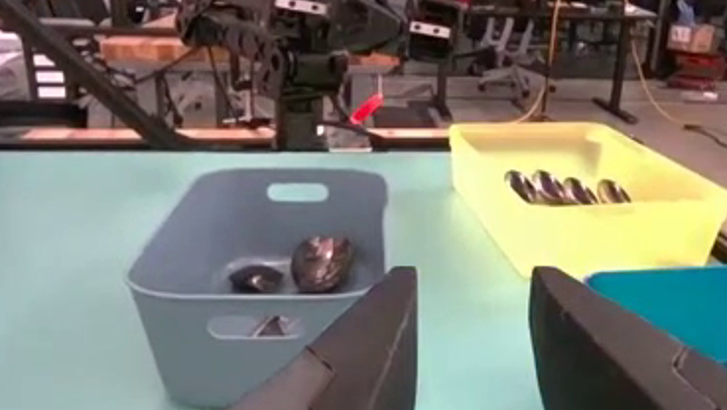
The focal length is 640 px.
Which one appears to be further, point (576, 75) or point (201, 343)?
point (576, 75)

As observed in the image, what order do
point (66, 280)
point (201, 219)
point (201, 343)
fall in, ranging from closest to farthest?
point (201, 343), point (201, 219), point (66, 280)

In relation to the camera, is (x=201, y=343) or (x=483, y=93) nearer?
(x=201, y=343)

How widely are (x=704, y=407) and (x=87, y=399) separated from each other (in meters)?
0.388

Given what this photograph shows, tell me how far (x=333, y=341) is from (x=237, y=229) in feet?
1.459

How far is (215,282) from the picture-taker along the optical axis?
1.561 feet

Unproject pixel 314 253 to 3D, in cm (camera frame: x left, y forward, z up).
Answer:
(3.5, 48.1, -3.5)

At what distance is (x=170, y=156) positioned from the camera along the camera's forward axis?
2.711ft

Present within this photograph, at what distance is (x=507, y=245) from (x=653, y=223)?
0.122 meters

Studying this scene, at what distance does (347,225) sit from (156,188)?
0.973 feet

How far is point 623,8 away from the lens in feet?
12.993

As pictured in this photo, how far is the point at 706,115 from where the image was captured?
4.069 m

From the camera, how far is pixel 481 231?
1.966 ft

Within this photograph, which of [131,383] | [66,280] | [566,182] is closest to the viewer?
[131,383]

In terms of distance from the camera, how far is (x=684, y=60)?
442.1 cm

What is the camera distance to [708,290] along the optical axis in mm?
388

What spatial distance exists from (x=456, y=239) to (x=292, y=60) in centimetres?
27.1

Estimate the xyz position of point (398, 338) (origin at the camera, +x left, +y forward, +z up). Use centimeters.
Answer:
(-0.5, 7.8, -1.6)

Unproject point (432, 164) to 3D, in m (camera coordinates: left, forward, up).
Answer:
(-0.086, 0.777, 0.050)

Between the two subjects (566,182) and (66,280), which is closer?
(66,280)

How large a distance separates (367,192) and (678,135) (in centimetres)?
372.3

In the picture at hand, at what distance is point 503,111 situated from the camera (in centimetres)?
398.4

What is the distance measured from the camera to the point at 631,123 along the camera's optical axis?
3871 millimetres
